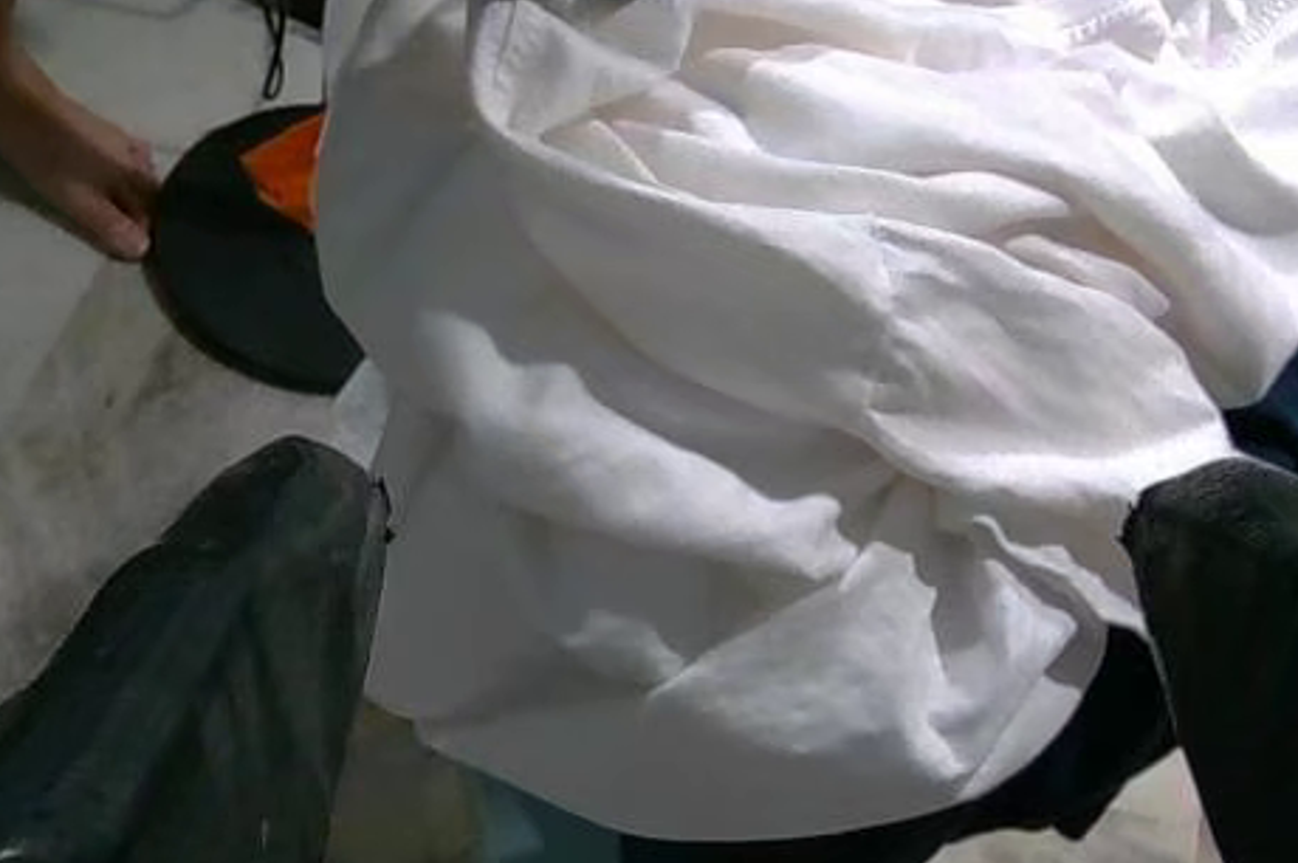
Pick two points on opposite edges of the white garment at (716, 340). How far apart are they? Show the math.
True span ≈ 21.6 cm
Endpoints: (329, 282), (1216, 415)
Span in pixels = √((1216 − 329)² + (415 − 282)²) = 897 px
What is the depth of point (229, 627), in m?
0.068
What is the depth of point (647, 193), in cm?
22.9
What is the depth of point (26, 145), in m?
0.937
